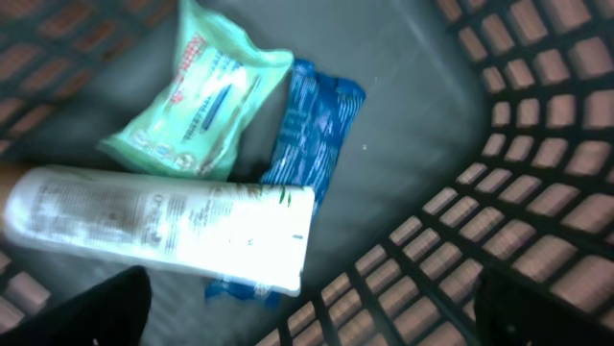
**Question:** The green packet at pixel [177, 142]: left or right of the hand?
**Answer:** Left.

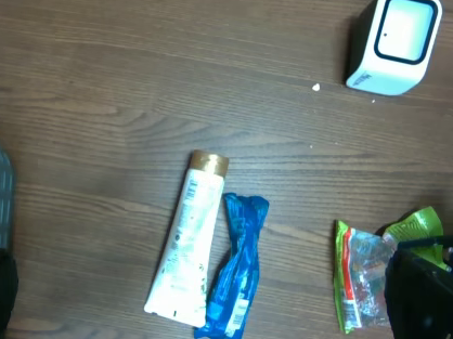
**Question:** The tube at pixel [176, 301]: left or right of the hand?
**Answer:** Left.

